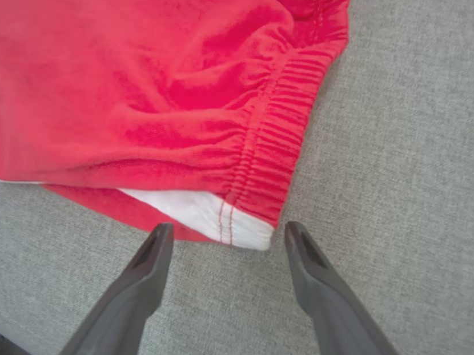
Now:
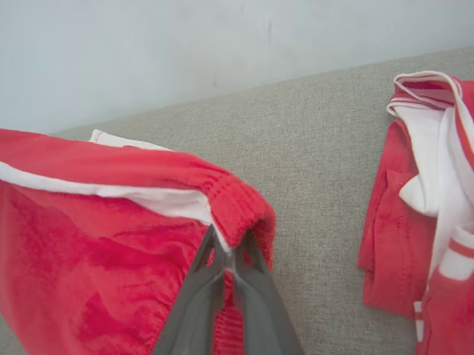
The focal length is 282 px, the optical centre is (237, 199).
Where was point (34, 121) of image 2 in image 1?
out of view
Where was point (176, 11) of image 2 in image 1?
out of view
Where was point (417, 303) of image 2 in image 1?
out of view
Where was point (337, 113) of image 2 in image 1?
out of view
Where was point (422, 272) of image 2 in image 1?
out of view
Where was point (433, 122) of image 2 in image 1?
out of view
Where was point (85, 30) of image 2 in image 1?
out of view
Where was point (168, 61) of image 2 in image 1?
out of view
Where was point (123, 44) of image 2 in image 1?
out of view
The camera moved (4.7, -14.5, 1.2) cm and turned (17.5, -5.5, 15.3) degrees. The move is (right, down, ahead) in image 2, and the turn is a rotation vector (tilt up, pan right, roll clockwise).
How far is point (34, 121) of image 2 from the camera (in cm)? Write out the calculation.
In image 1: out of view, so can't triangulate
Depth ≈ 63.2 cm
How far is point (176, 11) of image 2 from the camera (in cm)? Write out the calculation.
In image 1: out of view, so can't triangulate
Depth ≈ 39.9 cm
